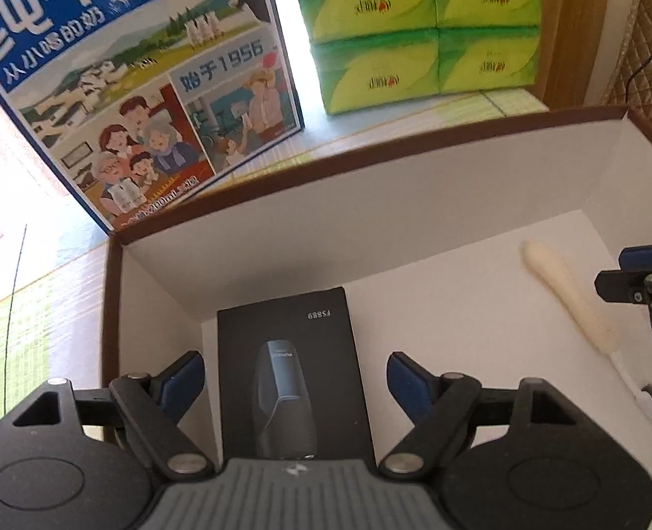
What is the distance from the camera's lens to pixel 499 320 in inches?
9.37

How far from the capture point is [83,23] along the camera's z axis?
0.169m

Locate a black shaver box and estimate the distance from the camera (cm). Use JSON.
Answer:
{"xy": [289, 373], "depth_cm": 19.5}

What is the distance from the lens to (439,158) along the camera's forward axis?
187 millimetres

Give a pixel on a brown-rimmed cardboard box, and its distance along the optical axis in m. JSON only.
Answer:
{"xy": [353, 160], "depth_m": 0.178}

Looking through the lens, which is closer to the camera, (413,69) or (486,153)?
(486,153)

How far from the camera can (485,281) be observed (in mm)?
254

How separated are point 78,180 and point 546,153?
34.9 cm

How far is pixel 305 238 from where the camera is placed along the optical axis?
0.689ft

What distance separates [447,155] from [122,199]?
0.266 m

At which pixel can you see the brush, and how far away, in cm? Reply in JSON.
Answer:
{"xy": [571, 309], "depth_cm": 22.8}

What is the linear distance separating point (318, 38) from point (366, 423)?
321 millimetres

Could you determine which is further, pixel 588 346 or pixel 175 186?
pixel 175 186

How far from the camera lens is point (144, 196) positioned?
30.3cm

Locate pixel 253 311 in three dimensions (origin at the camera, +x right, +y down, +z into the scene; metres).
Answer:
(-0.043, 0.028, 0.216)

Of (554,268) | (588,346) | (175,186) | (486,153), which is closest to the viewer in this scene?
(486,153)

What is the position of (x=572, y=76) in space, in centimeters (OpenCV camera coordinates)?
(54.9, -40.8, 59.6)

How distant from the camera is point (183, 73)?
0.249m

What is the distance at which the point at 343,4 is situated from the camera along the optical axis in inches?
10.91

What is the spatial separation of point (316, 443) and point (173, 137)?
0.261 m

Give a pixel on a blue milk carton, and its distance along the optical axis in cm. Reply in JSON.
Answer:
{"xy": [140, 86], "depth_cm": 23.2}
